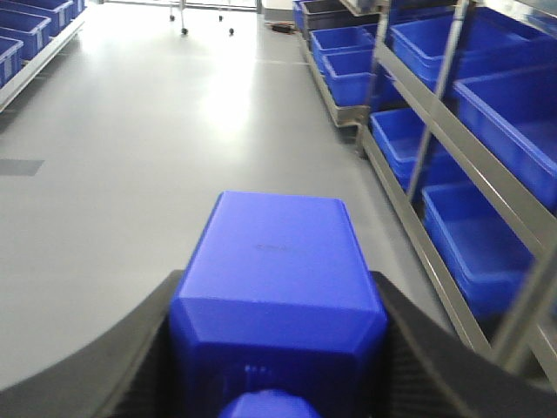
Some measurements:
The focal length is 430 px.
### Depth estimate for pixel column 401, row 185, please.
67.7 inches

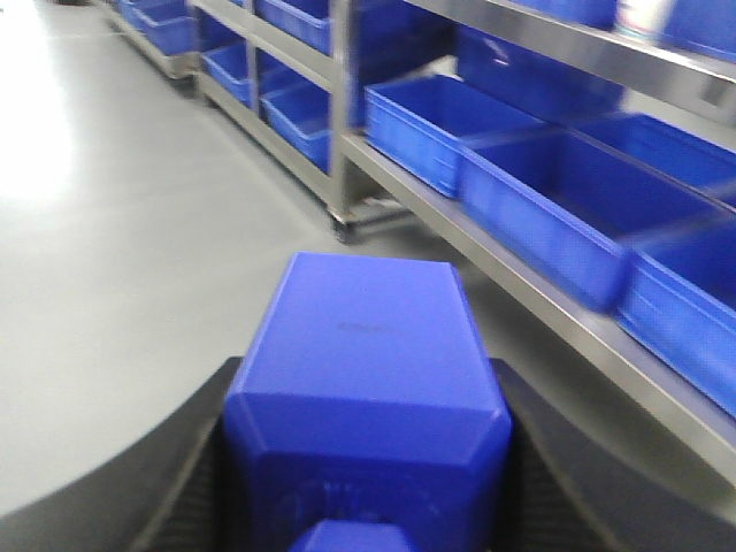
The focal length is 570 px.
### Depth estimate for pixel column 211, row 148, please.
98.9 inches

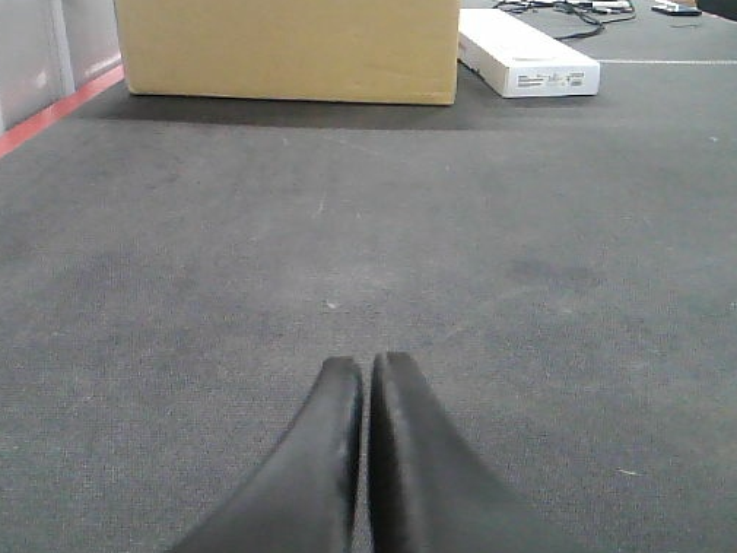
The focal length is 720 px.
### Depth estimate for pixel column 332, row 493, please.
3.1 inches

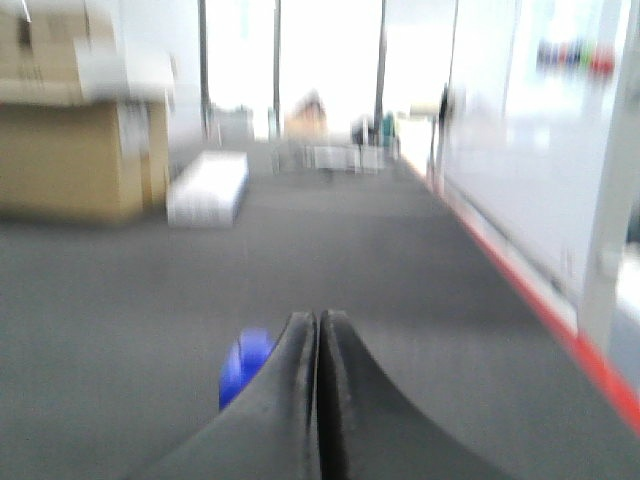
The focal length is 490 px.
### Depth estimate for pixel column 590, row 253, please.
25.8 inches

